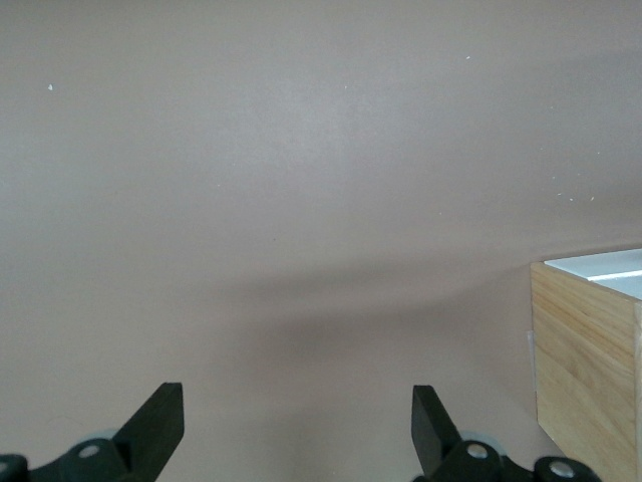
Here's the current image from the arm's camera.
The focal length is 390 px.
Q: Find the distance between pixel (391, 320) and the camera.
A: About 0.571 meters
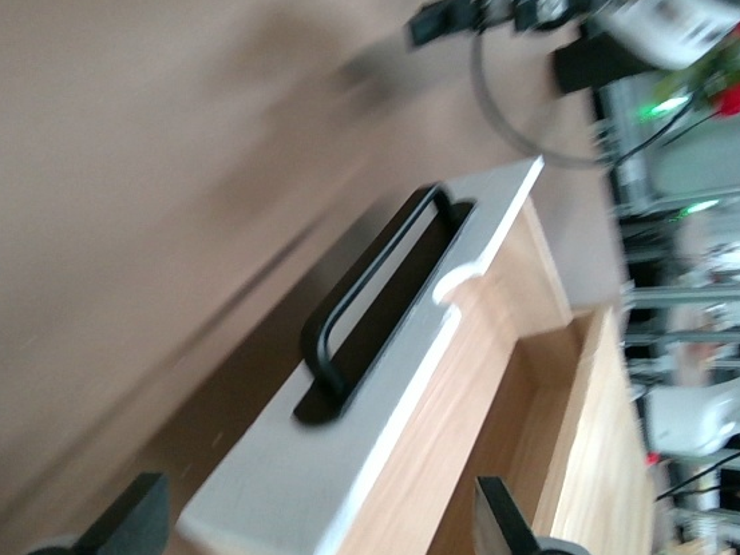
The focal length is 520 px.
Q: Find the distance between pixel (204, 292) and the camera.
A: About 0.361 meters
